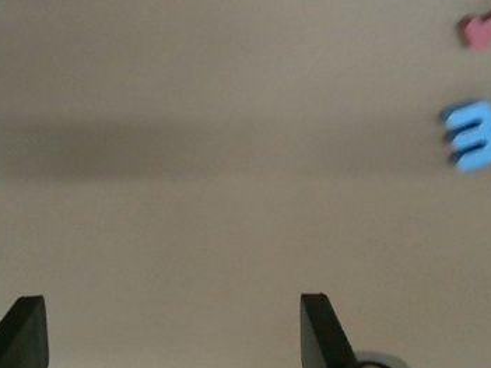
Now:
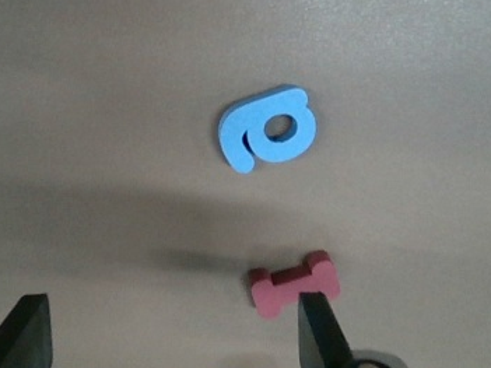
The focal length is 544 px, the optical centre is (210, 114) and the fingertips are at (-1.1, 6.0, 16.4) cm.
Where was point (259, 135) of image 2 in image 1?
out of view
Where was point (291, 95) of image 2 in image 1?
out of view
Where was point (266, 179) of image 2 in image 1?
out of view
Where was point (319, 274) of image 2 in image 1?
out of view
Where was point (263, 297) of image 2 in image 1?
[473, 35]
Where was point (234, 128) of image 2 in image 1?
out of view
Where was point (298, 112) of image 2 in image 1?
out of view
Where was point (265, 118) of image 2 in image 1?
out of view
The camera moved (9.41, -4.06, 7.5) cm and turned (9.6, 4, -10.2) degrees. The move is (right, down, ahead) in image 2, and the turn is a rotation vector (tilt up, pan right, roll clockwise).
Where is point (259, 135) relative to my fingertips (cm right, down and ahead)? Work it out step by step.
In image 1: out of view, so can't triangulate
Estimated depth ≈ 18.4 cm
Right of the camera = (x - centre x) · depth / focal length = (259 - 210) · 18.4 / 544 = 1.7 cm
Down from the camera = (y - centre y) · depth / focal length = (135 - 114) · 18.4 / 544 = 0.7 cm
Offset = (right, down, depth) - fingertips = (1.7, 0.7, 18.4) - (-1.1, 6.0, 16.4) = (2.8, -5.3, 2.0) cm
Between the fingers? no
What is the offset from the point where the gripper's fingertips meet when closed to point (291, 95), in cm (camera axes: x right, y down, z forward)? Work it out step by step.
In image 1: out of view, so can't triangulate
Estimated depth ≈ 18.2 cm
Right of the camera = (x - centre x) · depth / focal length = (291 - 210) · 18.2 / 544 = 2.7 cm
Down from the camera = (y - centre y) · depth / focal length = (95 - 114) · 18.2 / 544 = -0.6 cm
Offset = (right, down, depth) - fingertips = (2.7, -0.6, 18.2) - (-1.1, 6.0, 16.4) = (3.8, -6.6, 1.8) cm
Between the fingers? no
